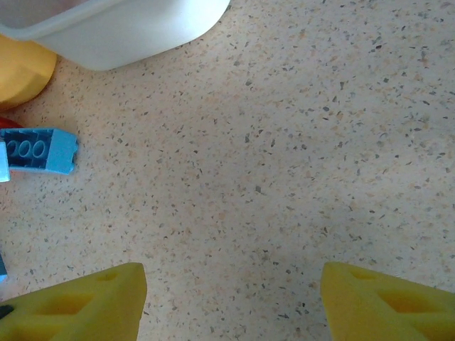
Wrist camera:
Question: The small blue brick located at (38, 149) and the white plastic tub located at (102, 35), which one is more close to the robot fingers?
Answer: the white plastic tub

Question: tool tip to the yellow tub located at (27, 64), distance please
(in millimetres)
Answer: ~236 millimeters

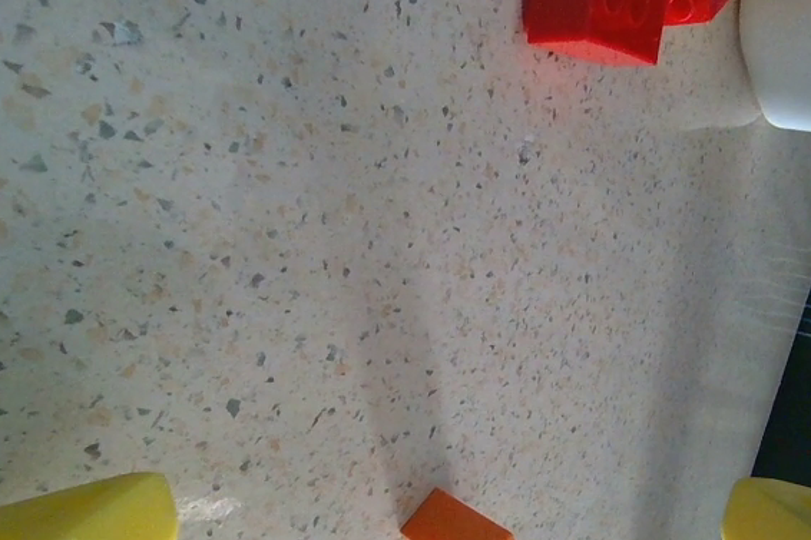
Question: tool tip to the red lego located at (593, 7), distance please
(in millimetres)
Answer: ~131 millimeters

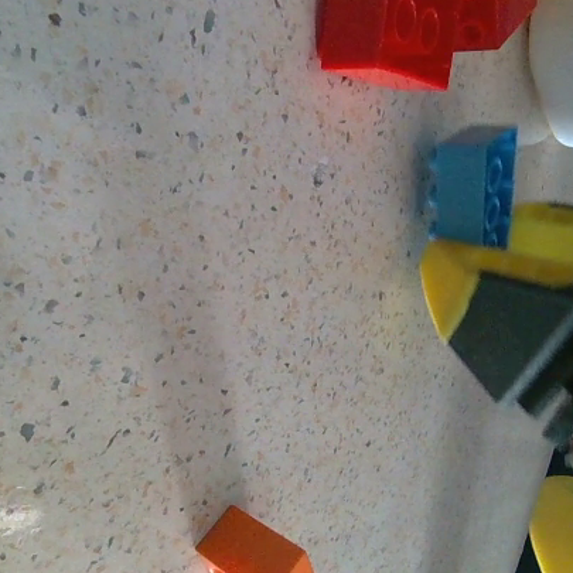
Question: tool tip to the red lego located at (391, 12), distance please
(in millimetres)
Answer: ~134 millimeters

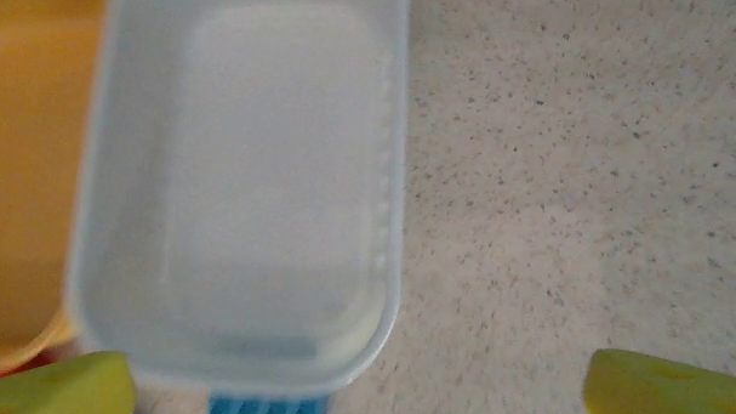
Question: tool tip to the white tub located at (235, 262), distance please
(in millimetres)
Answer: ~212 millimeters

